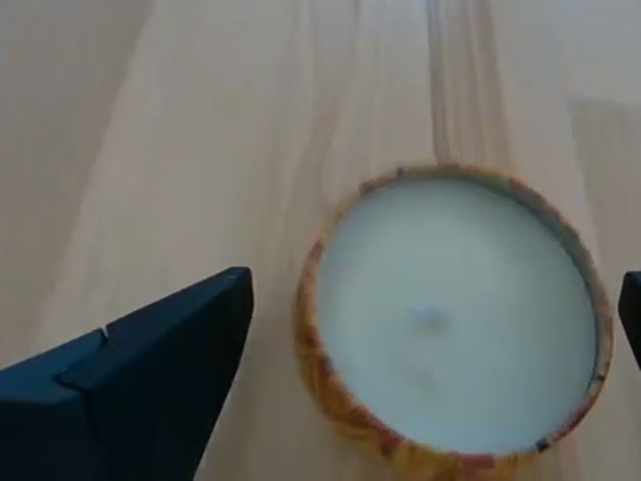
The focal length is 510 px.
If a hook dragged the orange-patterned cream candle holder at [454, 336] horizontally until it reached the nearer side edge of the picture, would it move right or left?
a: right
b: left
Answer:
a: right
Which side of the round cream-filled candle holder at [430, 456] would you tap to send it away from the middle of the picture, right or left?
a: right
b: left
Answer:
b: left
